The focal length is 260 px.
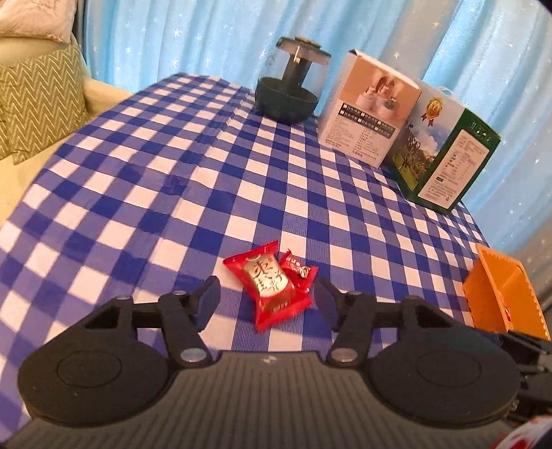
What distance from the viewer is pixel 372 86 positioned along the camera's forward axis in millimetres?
373

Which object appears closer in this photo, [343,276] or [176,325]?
[176,325]

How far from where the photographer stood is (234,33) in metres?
0.641

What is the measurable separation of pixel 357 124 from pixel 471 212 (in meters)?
0.641

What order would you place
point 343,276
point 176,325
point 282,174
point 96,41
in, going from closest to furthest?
point 176,325, point 343,276, point 282,174, point 96,41

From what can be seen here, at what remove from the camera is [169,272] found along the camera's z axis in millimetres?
198

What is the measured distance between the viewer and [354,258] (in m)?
0.276

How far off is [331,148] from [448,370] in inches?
17.78

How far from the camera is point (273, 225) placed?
0.272 metres

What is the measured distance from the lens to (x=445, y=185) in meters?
0.390

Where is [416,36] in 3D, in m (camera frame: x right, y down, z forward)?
(0.356, -0.437, 0.426)

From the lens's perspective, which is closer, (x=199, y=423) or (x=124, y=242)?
(x=199, y=423)

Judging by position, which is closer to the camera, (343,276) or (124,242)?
(124,242)

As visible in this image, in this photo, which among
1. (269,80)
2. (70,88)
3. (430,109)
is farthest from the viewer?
(70,88)

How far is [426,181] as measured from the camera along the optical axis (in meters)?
0.389

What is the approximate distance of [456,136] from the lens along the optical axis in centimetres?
32.2

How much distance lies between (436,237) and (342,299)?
362mm

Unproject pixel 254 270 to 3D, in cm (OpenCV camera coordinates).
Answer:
(-1.2, 4.1, 19.9)

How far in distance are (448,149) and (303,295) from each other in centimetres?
35.2

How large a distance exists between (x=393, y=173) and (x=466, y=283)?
0.261 meters

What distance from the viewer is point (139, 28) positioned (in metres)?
0.705

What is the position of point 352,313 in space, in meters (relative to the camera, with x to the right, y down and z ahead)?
(0.029, 0.033, 0.082)

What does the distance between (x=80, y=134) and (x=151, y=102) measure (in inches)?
6.05
